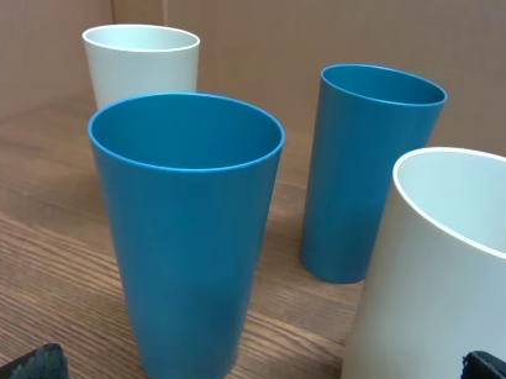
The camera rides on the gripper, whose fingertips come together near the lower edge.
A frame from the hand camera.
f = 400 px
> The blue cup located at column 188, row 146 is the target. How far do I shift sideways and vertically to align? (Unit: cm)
Left: 5 centimetres; up: 1 centimetre.
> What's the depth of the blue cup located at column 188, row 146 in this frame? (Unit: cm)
24 centimetres.
